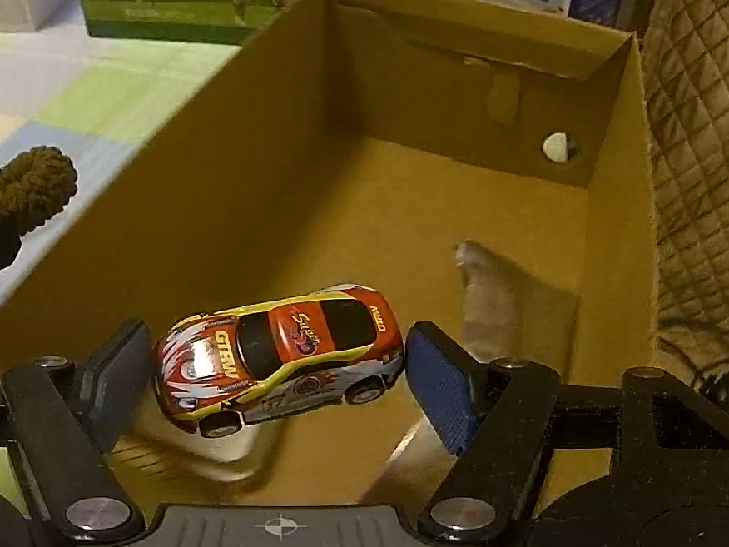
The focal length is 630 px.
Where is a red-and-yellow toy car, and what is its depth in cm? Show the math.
Location: (232, 370)
Endpoints: (156, 388), (399, 331)
Apparent size = sqrt((399 - 156)**2 + (388 - 331)**2) = 250 px
Physical size ~ 5.5 cm
Depth = focal length * physical size / apparent size = 630 * 5.5 / 250 = 13.9 cm
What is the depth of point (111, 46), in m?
0.603
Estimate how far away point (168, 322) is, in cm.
31.7
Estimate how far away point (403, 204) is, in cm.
41.6
